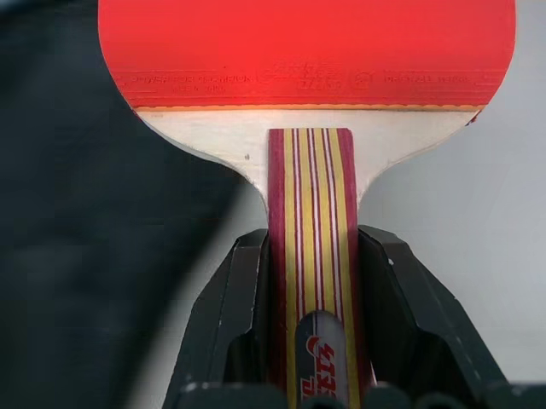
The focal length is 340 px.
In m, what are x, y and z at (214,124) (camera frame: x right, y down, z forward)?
(-0.017, -0.025, 0.107)

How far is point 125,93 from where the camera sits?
106 millimetres

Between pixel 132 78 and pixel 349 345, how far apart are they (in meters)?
0.100

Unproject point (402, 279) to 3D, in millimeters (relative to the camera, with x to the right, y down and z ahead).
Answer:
(27, 15, 67)

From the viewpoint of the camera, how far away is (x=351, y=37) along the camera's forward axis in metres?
0.107

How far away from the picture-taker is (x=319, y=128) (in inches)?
4.18

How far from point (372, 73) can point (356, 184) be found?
0.040 metres

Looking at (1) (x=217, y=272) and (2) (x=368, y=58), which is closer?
(1) (x=217, y=272)

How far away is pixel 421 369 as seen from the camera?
0.204ft

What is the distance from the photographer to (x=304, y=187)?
94mm

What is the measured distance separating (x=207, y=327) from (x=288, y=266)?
0.029 metres

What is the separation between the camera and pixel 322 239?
0.087m

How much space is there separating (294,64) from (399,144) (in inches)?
1.65

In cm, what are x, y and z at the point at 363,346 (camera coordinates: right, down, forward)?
(2.2, 3.4, 7.9)

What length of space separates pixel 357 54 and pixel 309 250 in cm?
6.6

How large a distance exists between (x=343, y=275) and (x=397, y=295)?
0.020 meters

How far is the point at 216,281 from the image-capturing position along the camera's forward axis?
0.070m

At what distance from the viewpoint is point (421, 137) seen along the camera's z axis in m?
0.108

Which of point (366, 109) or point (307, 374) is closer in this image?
point (307, 374)

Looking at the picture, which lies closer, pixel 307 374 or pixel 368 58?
pixel 307 374

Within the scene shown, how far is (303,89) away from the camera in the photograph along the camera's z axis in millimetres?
107
